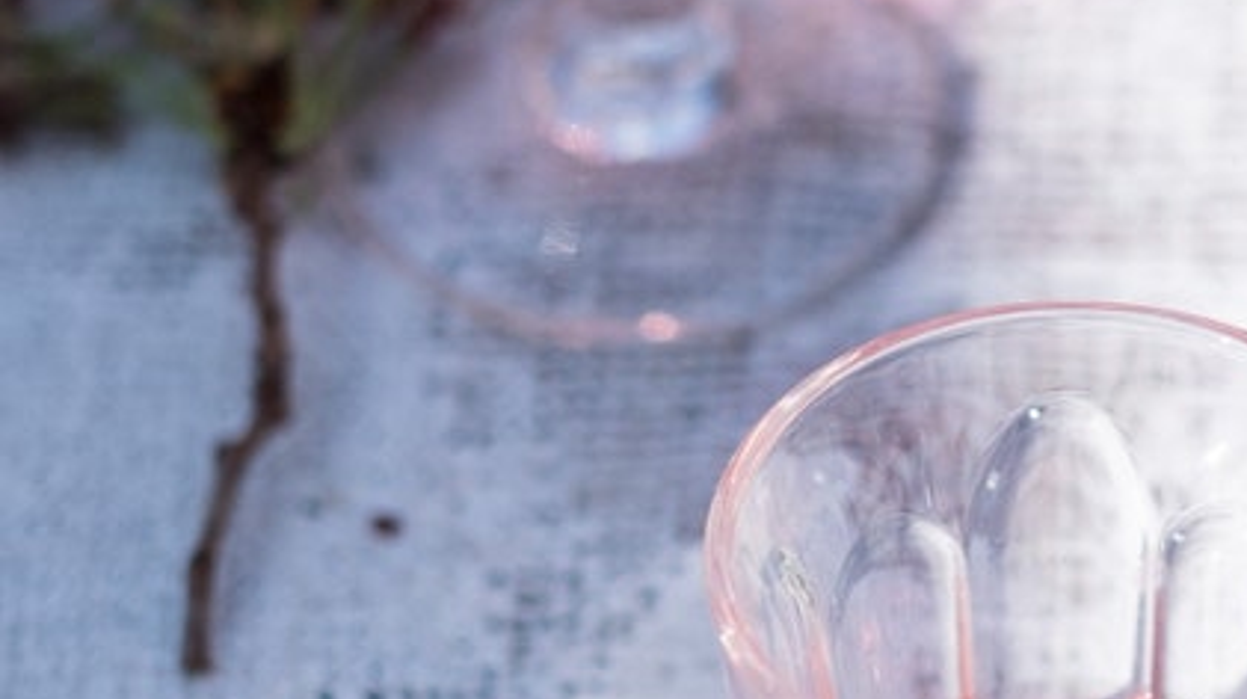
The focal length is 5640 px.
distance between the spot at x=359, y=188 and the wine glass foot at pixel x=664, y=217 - 33 millimetres
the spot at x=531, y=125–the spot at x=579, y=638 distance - 78 millimetres
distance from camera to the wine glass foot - 614 millimetres
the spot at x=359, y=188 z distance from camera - 615 millimetres
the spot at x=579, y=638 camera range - 571 millimetres
